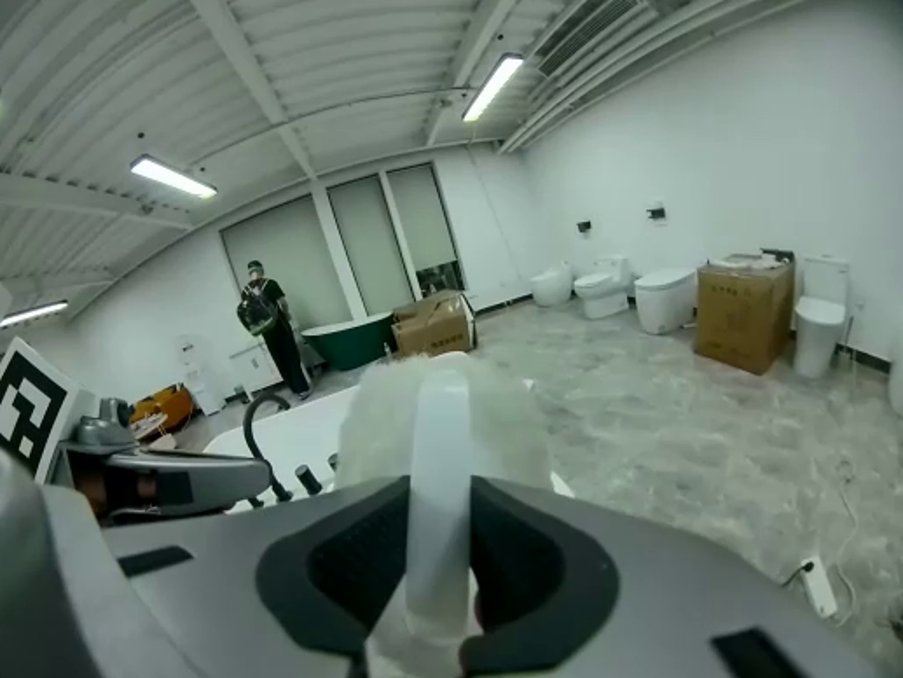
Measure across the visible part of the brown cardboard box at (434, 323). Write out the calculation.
True span: about 85.4 cm
Edges: (393, 330), (472, 318)
Span in pixels = sqrt((472 - 393)^2 + (330 - 318)^2) = 80 px
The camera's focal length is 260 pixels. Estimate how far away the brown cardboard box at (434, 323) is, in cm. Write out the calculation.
Distance from the camera = focal length * true span / span in pixels = 260 * 85.4 / 80 = 277.6 cm
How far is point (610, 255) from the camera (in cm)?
296.3
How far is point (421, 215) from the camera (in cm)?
379.7
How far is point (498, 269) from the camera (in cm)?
413.7
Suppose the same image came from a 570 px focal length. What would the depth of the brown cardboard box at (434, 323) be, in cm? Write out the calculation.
Distance from the camera = focal length * true span / span in pixels = 570 * 85.4 / 80 = 608.5 cm
